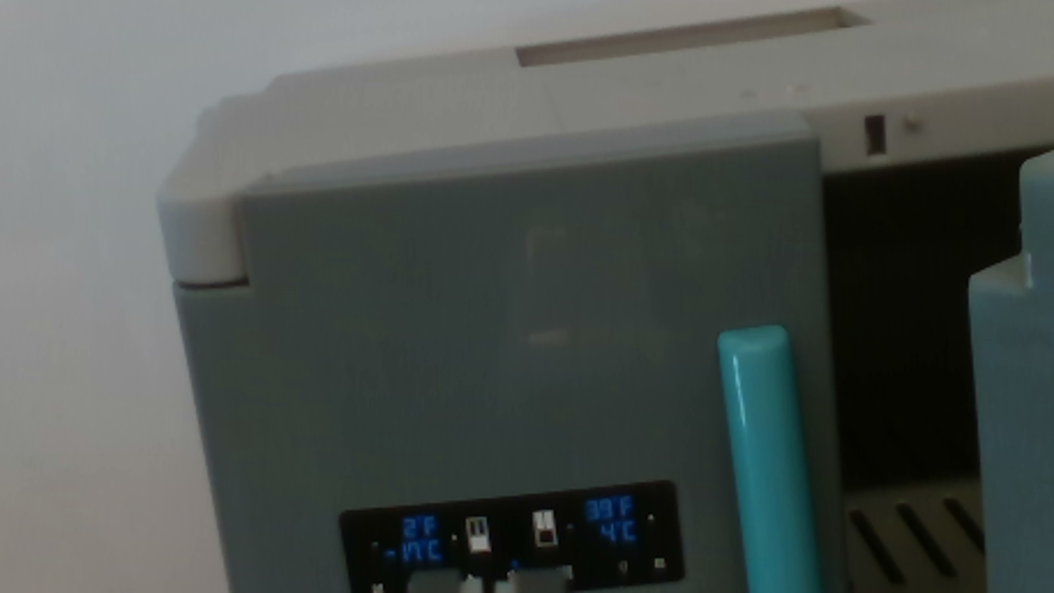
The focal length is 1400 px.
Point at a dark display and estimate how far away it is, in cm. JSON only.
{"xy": [513, 541], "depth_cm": 37.8}
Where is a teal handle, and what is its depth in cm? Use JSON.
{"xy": [780, 529], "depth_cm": 36.4}
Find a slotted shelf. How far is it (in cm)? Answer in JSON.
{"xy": [912, 541], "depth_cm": 48.9}
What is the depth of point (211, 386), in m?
0.364
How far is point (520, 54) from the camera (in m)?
0.600
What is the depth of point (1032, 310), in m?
0.309
